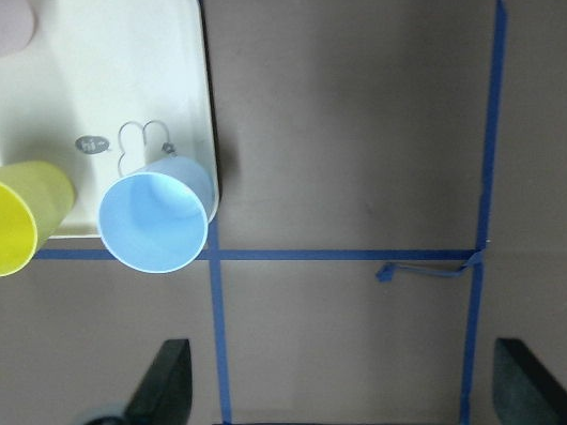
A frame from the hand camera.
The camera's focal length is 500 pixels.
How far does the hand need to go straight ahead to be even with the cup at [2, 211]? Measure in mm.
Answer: about 239 mm
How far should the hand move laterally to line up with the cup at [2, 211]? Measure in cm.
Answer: left by 26.2 cm
